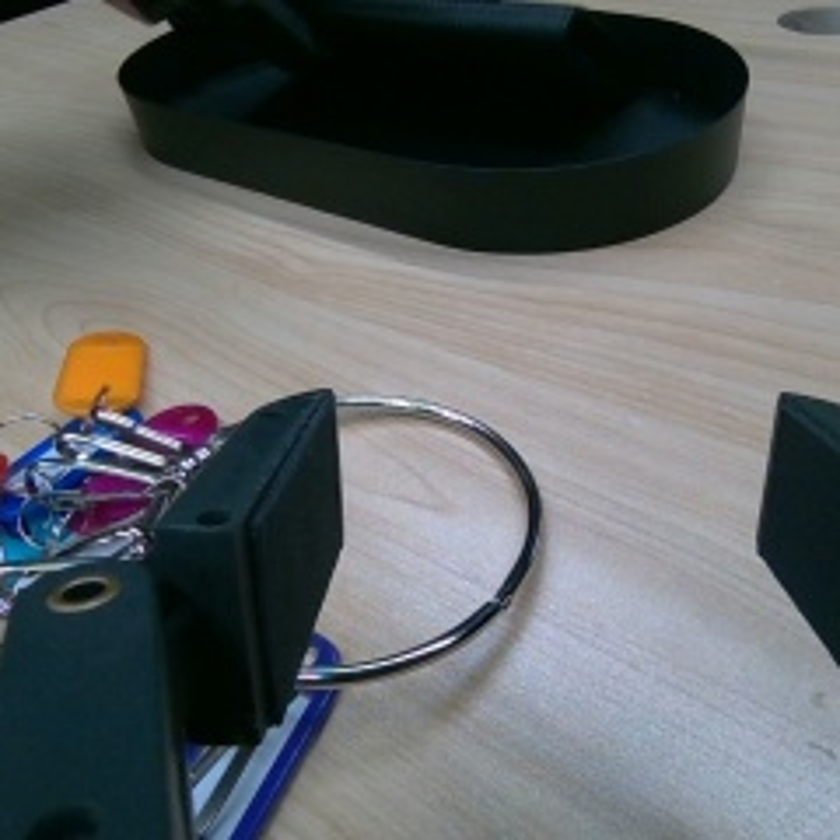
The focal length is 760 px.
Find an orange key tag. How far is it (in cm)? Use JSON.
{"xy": [99, 376], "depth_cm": 21.2}
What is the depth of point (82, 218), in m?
0.303
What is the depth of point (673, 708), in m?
0.137
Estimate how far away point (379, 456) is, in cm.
19.0
